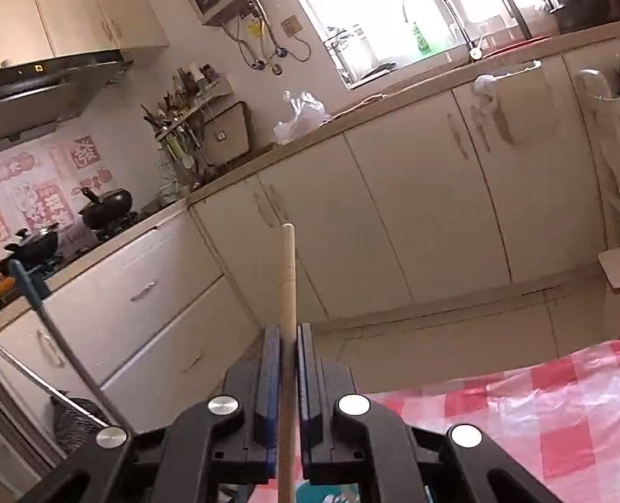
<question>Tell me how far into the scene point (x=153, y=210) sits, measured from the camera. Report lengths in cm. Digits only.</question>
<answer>163.7</answer>
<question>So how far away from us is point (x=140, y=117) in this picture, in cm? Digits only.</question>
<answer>187.2</answer>
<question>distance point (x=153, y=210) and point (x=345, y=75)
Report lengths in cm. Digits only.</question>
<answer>113.4</answer>
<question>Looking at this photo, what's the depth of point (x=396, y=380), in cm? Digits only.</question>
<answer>109.2</answer>
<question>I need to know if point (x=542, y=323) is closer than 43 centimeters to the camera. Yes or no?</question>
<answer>No.</answer>
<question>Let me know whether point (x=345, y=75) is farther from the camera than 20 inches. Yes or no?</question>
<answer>Yes.</answer>
